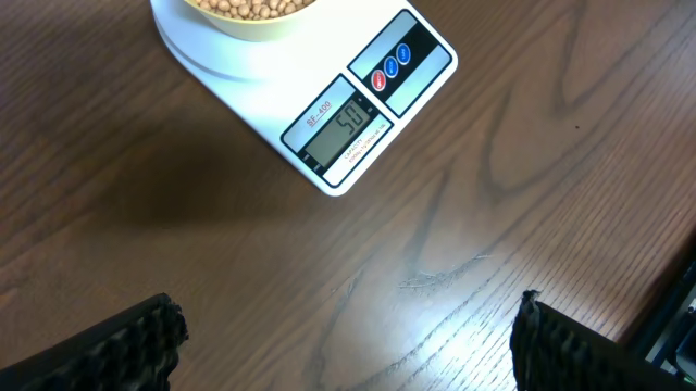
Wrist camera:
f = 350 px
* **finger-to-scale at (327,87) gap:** 200 mm
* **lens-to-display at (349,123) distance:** 263 mm
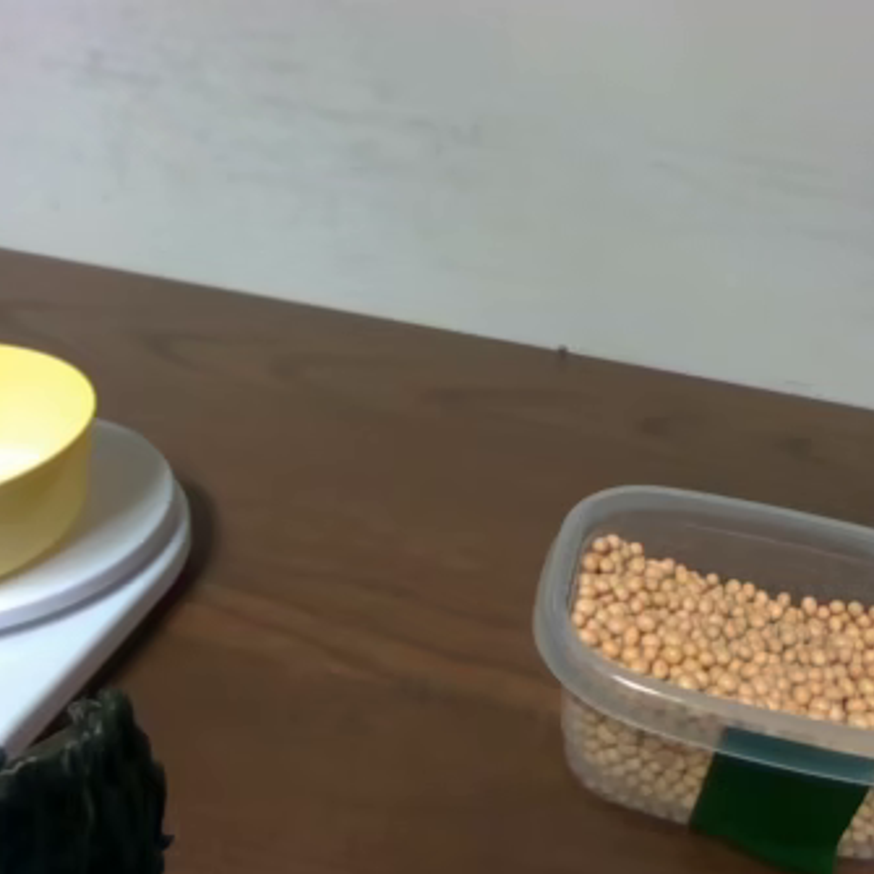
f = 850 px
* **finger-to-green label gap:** 196 mm
